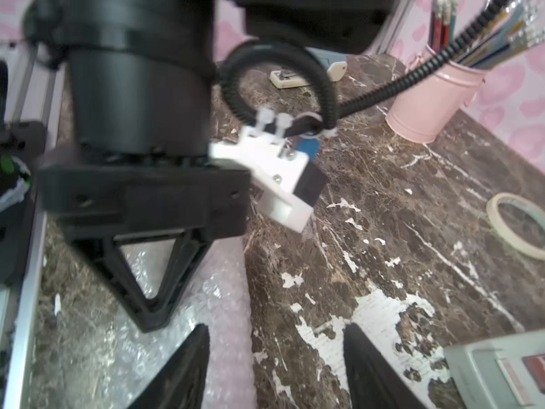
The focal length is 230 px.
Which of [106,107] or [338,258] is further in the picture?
[338,258]

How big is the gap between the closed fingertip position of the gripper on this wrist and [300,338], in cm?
11.9

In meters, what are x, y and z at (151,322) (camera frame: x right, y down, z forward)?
(-0.071, 0.064, 0.134)

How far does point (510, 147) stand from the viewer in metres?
0.424

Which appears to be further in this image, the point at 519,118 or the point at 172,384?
the point at 519,118

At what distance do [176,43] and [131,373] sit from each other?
0.545 ft

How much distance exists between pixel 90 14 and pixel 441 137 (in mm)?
498

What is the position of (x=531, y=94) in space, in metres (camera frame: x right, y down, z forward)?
(0.476, -0.188, 0.414)

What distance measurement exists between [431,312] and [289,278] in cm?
14.5

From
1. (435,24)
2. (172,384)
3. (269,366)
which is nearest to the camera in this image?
(172,384)

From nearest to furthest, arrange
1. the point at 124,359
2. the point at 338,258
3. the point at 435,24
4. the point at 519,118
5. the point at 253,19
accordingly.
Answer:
the point at 253,19
the point at 124,359
the point at 338,258
the point at 435,24
the point at 519,118

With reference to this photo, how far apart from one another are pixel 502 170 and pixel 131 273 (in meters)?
0.533

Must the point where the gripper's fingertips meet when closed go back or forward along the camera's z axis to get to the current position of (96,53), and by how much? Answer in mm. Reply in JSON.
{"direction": "back", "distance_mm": 18}

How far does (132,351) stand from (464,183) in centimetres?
44.5

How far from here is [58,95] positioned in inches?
12.90

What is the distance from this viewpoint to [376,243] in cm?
26.1

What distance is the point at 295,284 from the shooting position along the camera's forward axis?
0.222 meters

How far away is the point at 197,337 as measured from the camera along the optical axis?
8.3 cm

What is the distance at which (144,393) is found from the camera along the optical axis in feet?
0.201

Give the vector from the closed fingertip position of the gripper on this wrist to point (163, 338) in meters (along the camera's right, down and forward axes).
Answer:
(-0.069, 0.027, 0.047)

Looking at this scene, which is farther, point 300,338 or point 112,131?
point 300,338

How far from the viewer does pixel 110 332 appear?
0.181m

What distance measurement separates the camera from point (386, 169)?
337mm

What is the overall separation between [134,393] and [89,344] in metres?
0.071

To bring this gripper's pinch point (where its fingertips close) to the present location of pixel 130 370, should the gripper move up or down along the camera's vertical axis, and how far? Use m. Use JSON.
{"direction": "down", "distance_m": 0.042}

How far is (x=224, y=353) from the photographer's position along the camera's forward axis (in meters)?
0.140

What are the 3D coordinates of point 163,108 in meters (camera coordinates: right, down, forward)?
(-0.041, -0.034, 0.087)
